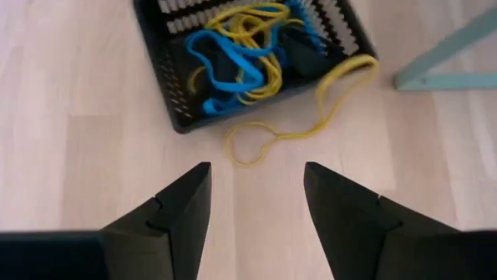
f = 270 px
In the image, to point at the small black basket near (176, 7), up or down for the end effector?
up
Which way is the small black basket, left or right of the gripper jaws?
left
What's the approach distance from the fingertips to the small black basket?
14.5 cm
